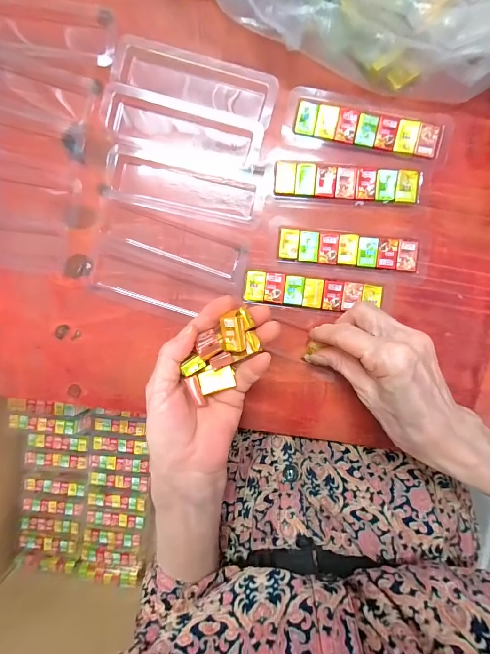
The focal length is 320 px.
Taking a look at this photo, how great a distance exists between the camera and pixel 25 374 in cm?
30.5

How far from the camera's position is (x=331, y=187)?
27.5 centimetres

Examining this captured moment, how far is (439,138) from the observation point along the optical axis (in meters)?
0.269

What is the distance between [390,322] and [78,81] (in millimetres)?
328

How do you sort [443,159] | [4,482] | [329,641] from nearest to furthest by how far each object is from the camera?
[329,641], [443,159], [4,482]

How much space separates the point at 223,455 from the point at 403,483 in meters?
0.183

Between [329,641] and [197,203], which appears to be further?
[197,203]

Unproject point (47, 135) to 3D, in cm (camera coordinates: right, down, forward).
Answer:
(-17.5, -17.0, 28.5)

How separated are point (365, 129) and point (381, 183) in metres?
0.047

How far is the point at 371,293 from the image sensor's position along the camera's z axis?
0.280 m

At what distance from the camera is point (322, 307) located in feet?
0.922

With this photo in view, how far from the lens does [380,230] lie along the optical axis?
280 millimetres

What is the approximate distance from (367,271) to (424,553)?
0.802 ft

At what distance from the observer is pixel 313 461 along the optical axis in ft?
1.028

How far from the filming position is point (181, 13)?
10.80 inches

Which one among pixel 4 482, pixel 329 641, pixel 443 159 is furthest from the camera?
pixel 4 482

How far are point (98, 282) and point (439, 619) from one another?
34.4cm

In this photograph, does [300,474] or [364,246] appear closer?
[364,246]

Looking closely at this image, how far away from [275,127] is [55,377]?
11.77 inches

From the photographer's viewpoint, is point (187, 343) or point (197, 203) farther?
point (197, 203)

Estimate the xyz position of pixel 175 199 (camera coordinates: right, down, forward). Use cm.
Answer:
(-6.3, -11.4, 28.7)

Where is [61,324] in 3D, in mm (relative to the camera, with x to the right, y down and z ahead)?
(-170, -2, 299)

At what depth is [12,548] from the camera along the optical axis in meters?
0.665
